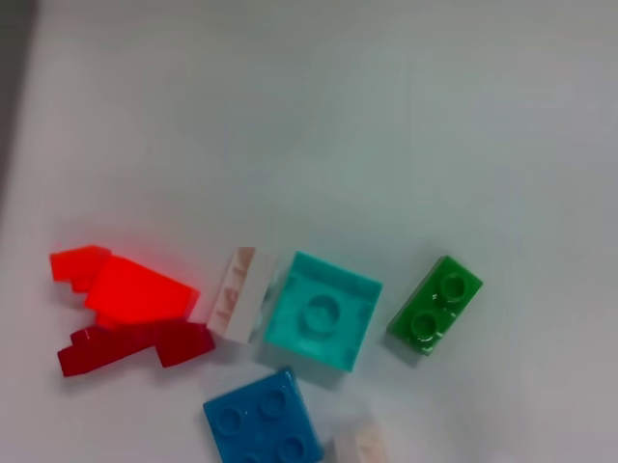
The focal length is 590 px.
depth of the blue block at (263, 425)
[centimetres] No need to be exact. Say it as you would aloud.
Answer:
Nineteen centimetres
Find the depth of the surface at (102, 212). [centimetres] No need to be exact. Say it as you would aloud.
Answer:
Twenty-one centimetres
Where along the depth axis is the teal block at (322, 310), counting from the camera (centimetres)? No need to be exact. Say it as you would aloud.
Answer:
Twenty centimetres
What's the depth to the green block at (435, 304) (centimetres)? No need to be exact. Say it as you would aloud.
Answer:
Twenty centimetres
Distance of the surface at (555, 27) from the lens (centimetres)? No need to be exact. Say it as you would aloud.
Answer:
Twenty-two centimetres
